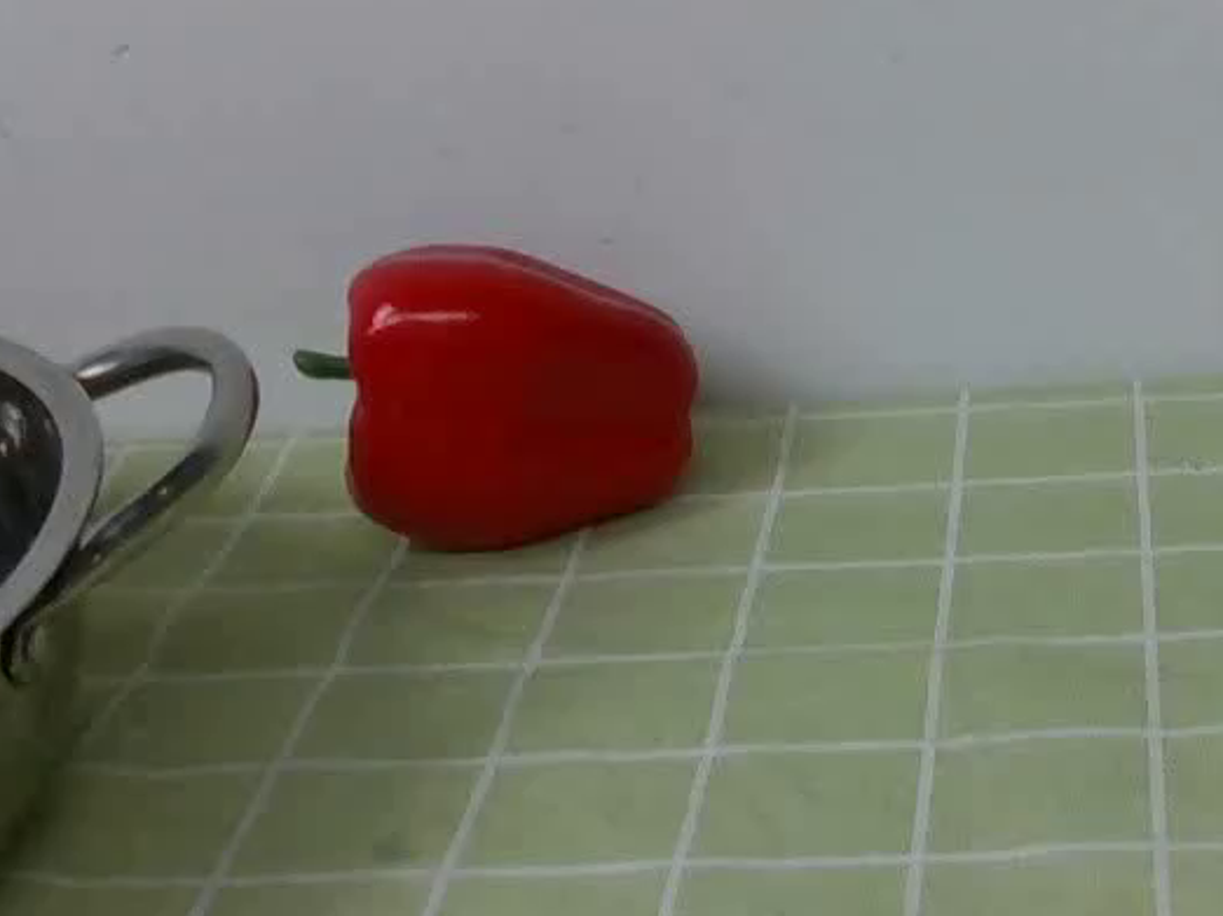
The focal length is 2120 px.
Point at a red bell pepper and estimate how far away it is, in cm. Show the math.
Pixel: (521, 371)
Edges: (349, 434), (680, 330)
Apparent size = sqrt((680 - 349)^2 + (434 - 330)^2) = 347 px
Physical size: about 8.5 cm
Depth = focal length * physical size / apparent size = 2120 * 8.5 / 347 = 51.9 cm
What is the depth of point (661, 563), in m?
0.490
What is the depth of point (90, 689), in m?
0.465
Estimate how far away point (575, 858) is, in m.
0.389
